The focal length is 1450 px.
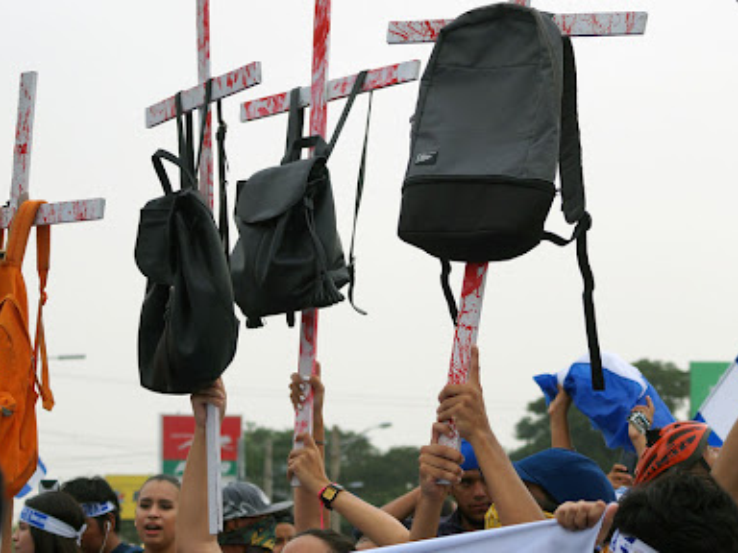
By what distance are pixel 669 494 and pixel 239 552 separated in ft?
13.0

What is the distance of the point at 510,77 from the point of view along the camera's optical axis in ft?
13.2

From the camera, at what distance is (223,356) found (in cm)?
444

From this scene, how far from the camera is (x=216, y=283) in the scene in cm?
443

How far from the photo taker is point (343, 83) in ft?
15.6

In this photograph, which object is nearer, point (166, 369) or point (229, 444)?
point (166, 369)

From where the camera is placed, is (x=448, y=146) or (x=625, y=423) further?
(x=625, y=423)

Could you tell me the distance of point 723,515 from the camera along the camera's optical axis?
316 centimetres

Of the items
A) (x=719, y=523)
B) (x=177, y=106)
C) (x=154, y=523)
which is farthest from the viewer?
(x=154, y=523)

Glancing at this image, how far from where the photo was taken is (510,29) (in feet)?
13.3

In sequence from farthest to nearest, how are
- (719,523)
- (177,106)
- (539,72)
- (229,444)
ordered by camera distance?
(229,444) > (177,106) > (539,72) > (719,523)

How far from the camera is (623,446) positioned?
646 centimetres

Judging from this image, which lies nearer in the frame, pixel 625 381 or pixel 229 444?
pixel 625 381

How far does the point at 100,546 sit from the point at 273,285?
10.7 feet

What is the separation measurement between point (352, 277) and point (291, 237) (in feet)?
0.92

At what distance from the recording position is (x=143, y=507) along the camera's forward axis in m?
6.32

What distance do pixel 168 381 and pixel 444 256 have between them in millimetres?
993

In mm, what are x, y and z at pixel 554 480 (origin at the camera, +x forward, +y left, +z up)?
(5060, -649, -718)

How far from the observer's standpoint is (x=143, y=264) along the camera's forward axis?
459 centimetres

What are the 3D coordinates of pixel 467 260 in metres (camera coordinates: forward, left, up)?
(4.06, -0.28, 0.05)

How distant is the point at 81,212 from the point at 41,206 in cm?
27

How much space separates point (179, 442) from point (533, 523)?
142ft

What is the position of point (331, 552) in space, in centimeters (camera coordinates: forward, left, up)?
(412, 11, -78)
